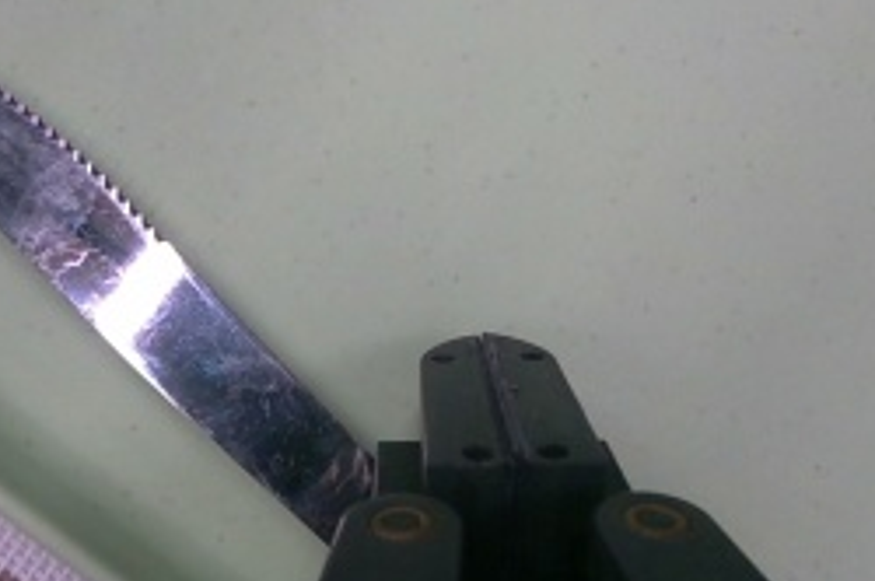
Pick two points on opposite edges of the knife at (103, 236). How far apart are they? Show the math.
True size ~ 1.6 cm
Opposite edges: (53, 285), (131, 210)
Apparent size = sqrt((131 - 53)**2 + (285 - 210)**2) = 108 px
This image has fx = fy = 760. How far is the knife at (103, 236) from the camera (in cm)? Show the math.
Distance from the camera = focal length * true size / apparent size = 760 * 1.6 / 108 = 11.3 cm
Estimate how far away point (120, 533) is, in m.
0.11
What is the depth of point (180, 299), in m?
0.12
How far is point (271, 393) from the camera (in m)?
0.12
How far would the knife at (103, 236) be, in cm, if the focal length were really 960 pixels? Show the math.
Distance from the camera = focal length * true size / apparent size = 960 * 1.6 / 108 = 14.2 cm
